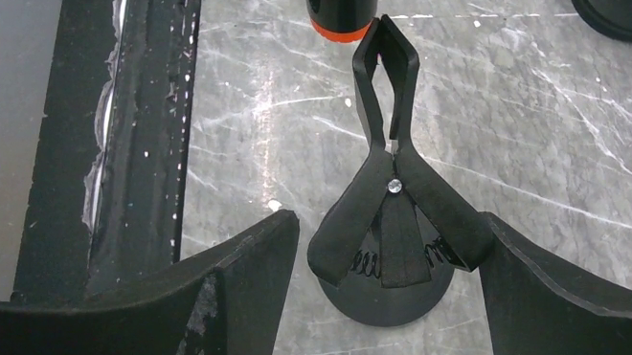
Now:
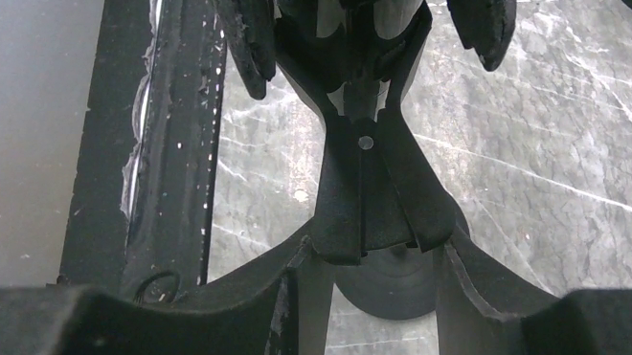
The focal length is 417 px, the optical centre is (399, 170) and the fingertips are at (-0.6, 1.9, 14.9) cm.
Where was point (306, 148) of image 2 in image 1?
[280, 157]
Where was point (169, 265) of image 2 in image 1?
[136, 278]
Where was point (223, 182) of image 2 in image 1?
[193, 191]
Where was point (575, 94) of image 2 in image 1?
[540, 106]
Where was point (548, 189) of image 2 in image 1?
[515, 198]
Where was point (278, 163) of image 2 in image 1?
[250, 172]
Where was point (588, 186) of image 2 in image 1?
[552, 194]
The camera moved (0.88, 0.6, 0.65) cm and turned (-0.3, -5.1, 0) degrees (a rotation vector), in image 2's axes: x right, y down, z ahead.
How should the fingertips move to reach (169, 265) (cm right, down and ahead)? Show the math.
Same point in image 1: (136, 278)
Lens distortion: small, but there's too little parallax to triangulate reliably
Depth by eye ≈ 32.4 cm
Right of the camera ≈ -18.1 cm
Down from the camera ≈ 7.5 cm
Offset = (right, down, depth) - fingertips = (-18.1, 7.5, 32.4) - (-0.6, 1.9, 14.9) = (-17.5, 5.6, 17.5) cm
Between the fingers? no
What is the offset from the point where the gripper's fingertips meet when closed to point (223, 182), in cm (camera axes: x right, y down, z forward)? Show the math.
Same point in image 1: (193, 191)
Lens distortion: small
Without the rotation = (193, 191) rotated by (0.3, 5.1, 0) degrees = (237, 188)
Parallax in x = 237 - 223 = 14 px
Pixels from centre = 237 - 399 = -162 px
Depth = (focal length * move right - pixels from centre * move ahead) / parallax = (417 * 0.88 - (-162) * 0.65) / 14 = (366.96 - (-105.3)) / 14 = 472.26 / 14 = 33.7 cm
Right of the camera = (x - centre x) * depth / focal length = (223 - 399) * 33.7 / 417 = -14.2 cm
Down from the camera = (y - centre y) * depth / focal length = (182 - 170) * 33.7 / 417 = 1.0 cm
Offset = (right, down, depth) - fingertips = (-14.2, 1.0, 33.7) - (-0.6, 1.9, 14.9) = (-13.6, -0.9, 18.8) cm
Between the fingers? no
